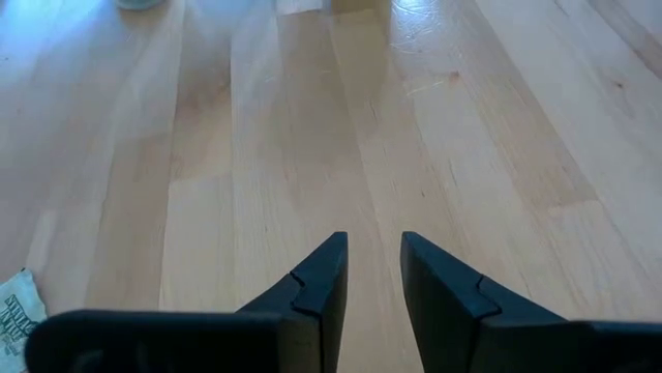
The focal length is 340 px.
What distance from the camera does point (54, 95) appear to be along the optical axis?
29.7cm

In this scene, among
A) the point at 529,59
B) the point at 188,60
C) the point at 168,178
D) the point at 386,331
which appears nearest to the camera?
the point at 386,331

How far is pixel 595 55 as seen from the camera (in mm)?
274

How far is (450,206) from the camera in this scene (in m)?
0.22

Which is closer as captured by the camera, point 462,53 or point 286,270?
point 286,270

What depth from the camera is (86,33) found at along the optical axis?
0.34 m

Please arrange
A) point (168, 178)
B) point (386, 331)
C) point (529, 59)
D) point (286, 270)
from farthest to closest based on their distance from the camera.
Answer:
point (529, 59)
point (168, 178)
point (286, 270)
point (386, 331)

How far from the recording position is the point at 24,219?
237 mm

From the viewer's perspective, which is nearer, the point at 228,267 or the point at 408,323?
the point at 408,323

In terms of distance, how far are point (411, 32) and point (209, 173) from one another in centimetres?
21.6

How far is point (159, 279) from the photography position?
0.21 metres

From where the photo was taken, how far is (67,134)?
274 mm

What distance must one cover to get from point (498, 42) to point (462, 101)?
0.08m

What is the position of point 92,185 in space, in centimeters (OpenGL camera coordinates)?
(-18.0, 0.3, -24.7)

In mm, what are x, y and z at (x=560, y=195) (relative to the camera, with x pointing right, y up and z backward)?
(148, -4, -217)

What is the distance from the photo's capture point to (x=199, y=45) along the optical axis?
12.48 inches

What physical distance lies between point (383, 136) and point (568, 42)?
188 mm

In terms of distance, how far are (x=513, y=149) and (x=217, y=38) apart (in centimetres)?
27.9

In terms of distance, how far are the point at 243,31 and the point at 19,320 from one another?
0.28 meters

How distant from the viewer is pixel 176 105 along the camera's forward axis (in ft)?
0.92

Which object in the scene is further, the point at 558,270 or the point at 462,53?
the point at 462,53

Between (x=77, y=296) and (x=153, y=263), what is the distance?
4.9cm

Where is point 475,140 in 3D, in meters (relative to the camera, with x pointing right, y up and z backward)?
(0.102, 0.035, -0.242)
